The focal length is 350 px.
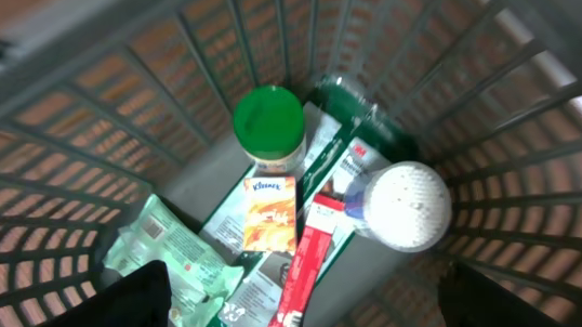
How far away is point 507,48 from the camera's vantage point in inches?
8.75

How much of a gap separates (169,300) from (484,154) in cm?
29.6

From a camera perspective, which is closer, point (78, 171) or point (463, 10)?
point (463, 10)

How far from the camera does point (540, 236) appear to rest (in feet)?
0.795

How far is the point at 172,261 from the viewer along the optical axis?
355 millimetres

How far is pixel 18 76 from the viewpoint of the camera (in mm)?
174

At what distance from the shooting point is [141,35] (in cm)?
20.0

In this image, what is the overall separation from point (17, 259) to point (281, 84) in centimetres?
27.8

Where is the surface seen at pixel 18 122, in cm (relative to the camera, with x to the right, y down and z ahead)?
(-14.9, -2.2, 19.7)

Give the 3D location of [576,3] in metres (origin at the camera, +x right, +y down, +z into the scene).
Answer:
(0.152, -0.085, 0.177)

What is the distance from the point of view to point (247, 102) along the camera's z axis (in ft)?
1.074

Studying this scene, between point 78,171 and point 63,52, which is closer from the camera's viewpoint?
point 63,52

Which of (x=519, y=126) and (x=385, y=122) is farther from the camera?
(x=385, y=122)

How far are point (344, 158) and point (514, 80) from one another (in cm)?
19.5

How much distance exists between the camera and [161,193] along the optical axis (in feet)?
1.293

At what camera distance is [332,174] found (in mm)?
393

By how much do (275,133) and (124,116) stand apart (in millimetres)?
125

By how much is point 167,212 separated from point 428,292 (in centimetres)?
26.7

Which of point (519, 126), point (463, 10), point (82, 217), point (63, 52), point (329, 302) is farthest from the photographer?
point (329, 302)

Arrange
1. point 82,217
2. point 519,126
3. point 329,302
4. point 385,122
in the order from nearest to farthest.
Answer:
1. point 519,126
2. point 82,217
3. point 329,302
4. point 385,122

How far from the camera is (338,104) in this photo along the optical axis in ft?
1.346

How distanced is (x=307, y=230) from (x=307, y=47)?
18.8 centimetres

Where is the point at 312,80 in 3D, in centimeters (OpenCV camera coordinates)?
(2.5, -9.7, 41.1)
